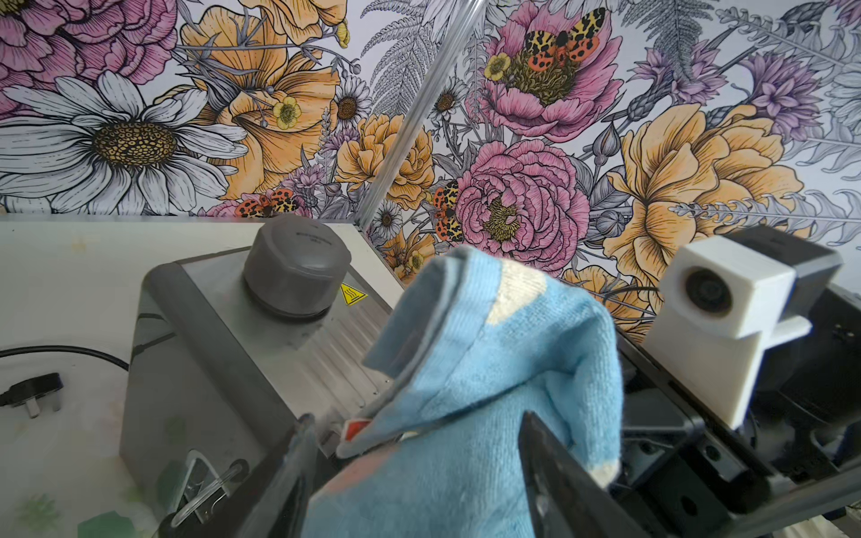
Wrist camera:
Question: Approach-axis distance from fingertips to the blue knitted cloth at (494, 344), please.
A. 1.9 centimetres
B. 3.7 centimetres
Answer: B. 3.7 centimetres

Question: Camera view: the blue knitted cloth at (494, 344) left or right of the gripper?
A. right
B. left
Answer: A. right

